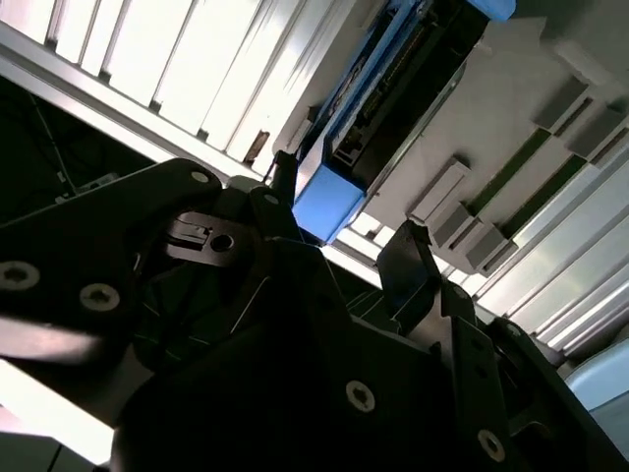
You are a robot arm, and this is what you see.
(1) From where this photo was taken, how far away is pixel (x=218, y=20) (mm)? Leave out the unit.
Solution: 260
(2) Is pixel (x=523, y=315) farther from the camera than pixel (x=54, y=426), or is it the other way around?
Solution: pixel (x=523, y=315)
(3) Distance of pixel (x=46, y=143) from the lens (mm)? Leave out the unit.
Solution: 1148
